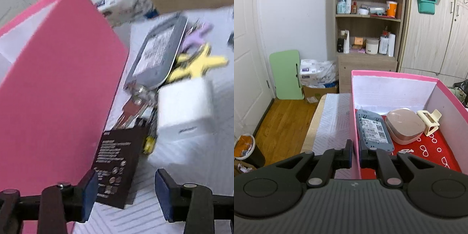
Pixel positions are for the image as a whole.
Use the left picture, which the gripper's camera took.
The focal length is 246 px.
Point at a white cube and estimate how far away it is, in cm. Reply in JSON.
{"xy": [184, 107], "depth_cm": 17.6}
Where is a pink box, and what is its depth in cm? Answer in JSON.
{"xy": [46, 104], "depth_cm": 18.3}
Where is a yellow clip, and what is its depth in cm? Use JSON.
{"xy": [201, 63], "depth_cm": 20.6}
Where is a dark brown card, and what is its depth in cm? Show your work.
Location: (117, 165)
Opposite edges: (103, 204), (127, 128)
Span in pixels = √((127 − 103)² + (204 − 128)²) = 80 px
True span ≈ 6.5 cm
Depth = focal length × true span / span in pixels = 246 × 6.5 / 80 = 20.0 cm
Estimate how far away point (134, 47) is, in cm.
28.9
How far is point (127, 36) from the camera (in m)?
0.310
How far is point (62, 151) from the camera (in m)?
0.192
